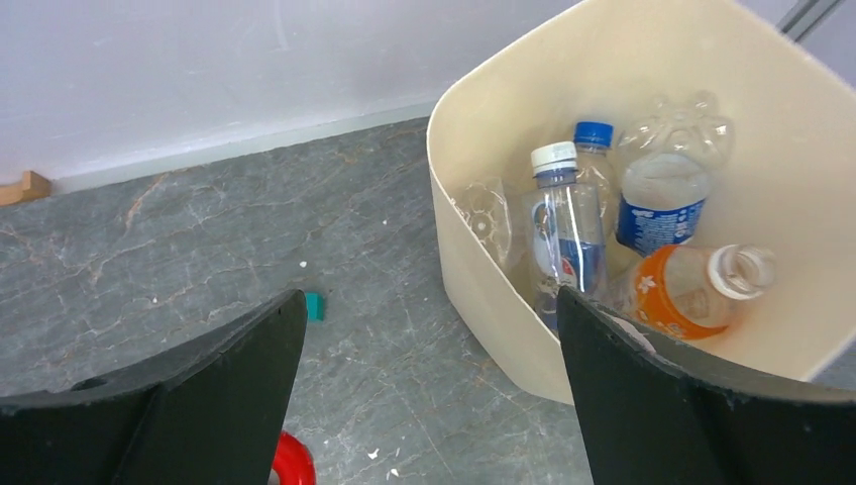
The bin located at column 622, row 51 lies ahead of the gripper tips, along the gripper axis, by 215 millimetres.
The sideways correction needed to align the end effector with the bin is 134 millimetres to the right.
